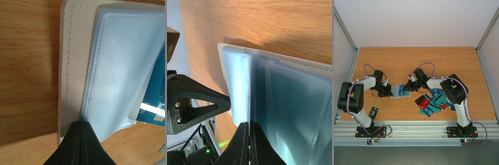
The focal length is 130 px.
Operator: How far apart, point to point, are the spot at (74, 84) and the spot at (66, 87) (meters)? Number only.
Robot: 0.005
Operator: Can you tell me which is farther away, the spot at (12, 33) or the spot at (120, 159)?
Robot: spot at (120, 159)
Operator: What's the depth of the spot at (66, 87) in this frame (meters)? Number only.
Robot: 0.075
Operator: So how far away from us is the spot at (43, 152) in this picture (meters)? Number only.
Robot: 0.098
